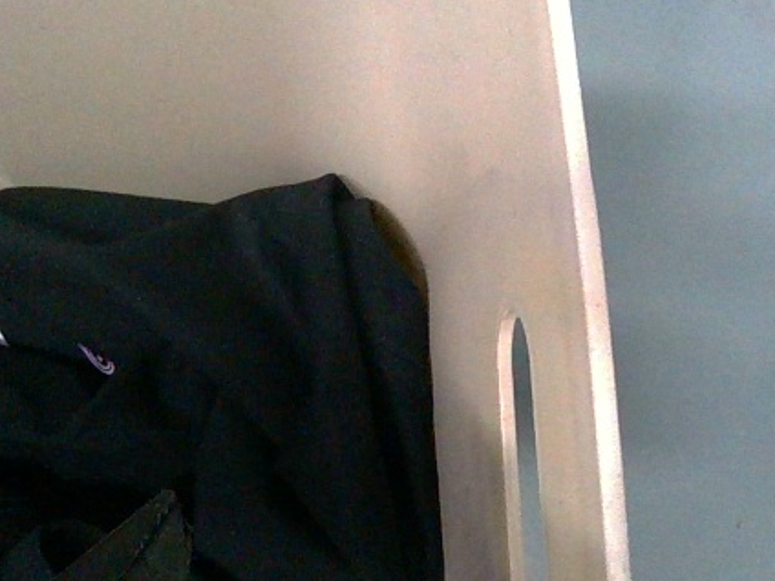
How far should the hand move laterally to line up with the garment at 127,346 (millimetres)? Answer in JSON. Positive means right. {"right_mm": -111}
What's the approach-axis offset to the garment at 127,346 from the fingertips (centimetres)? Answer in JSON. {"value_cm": 15.3}
